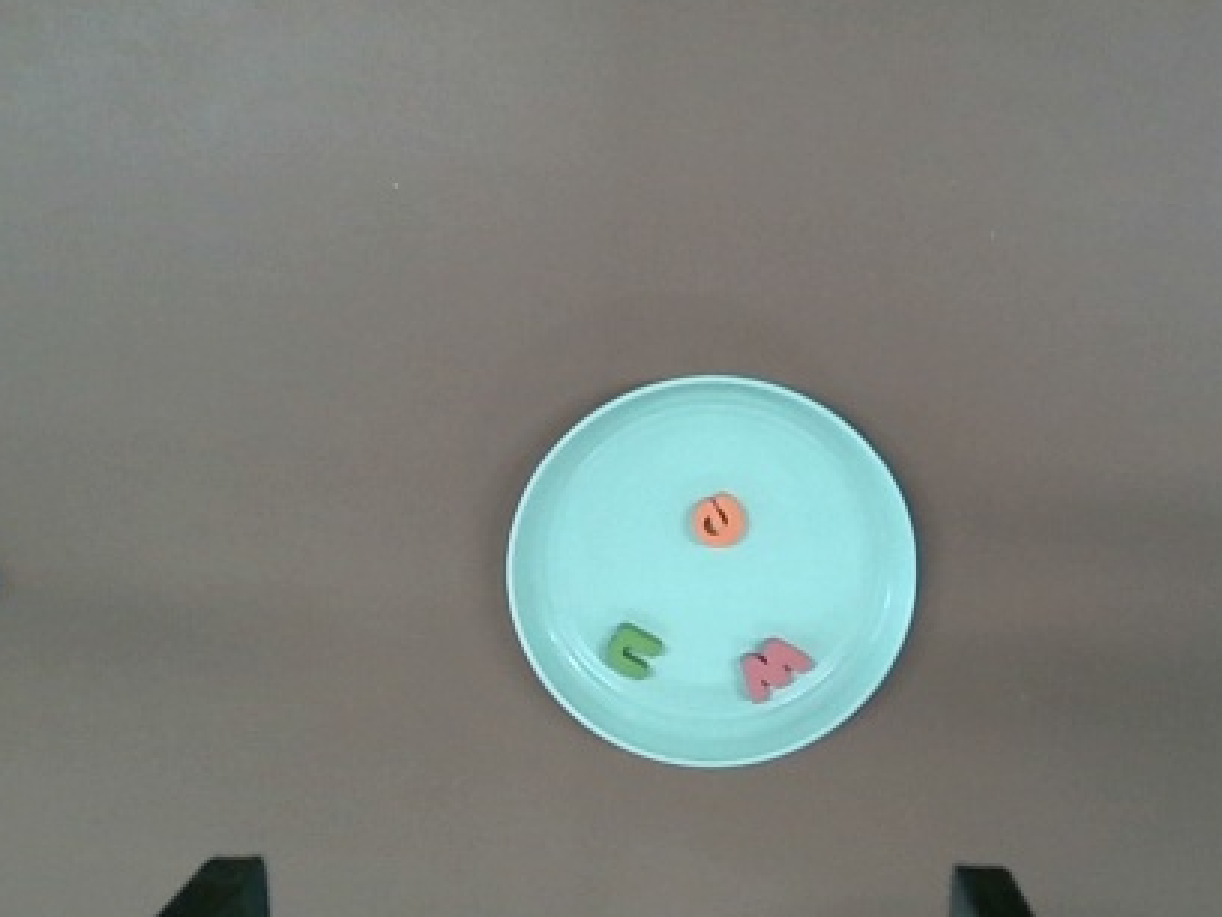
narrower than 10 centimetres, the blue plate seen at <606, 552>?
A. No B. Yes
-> A.
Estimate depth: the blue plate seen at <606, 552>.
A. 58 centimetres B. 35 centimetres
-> A.
